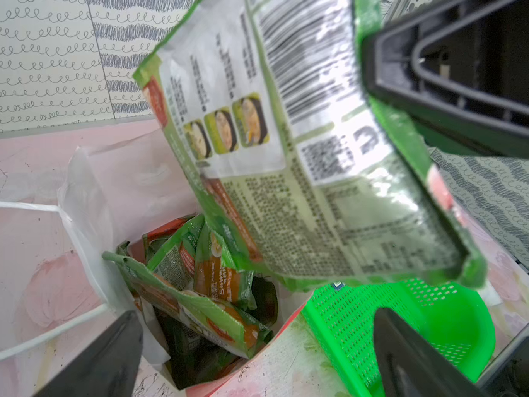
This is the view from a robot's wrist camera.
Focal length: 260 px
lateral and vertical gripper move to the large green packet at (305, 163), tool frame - 1.5 centimetres to the right / 5.3 centimetres up.
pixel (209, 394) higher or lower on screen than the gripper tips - Lower.
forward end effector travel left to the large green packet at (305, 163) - 1.5 centimetres.
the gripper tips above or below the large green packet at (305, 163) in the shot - Below.
